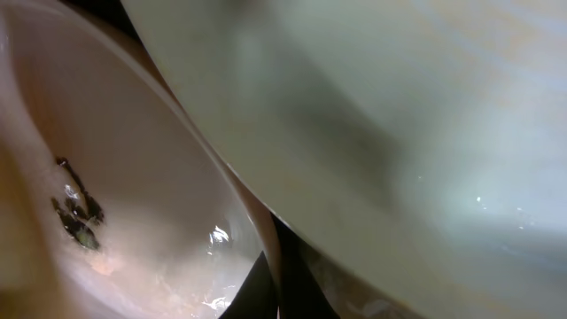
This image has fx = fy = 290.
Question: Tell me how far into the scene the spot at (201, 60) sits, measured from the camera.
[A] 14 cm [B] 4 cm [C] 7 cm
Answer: C

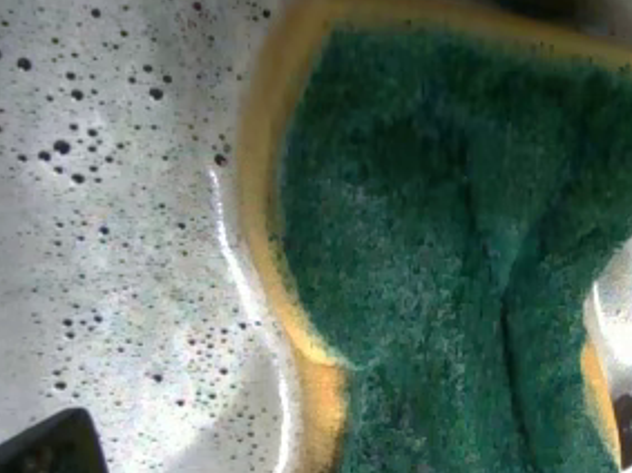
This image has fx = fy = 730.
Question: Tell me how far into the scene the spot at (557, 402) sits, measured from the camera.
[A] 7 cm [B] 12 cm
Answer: B

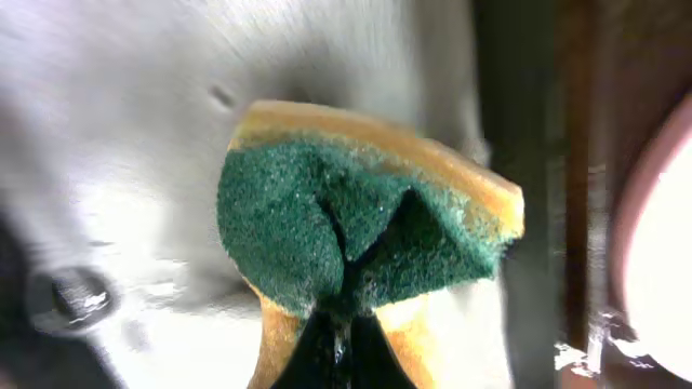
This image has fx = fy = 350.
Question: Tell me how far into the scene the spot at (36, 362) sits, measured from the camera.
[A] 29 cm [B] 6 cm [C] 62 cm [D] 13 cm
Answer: D

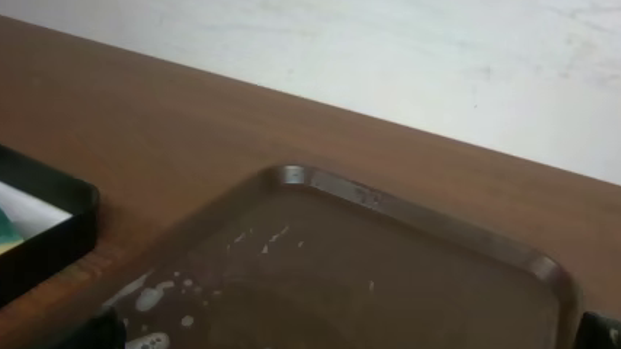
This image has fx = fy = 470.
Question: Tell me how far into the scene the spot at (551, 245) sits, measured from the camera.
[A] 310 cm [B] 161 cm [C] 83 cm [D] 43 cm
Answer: D

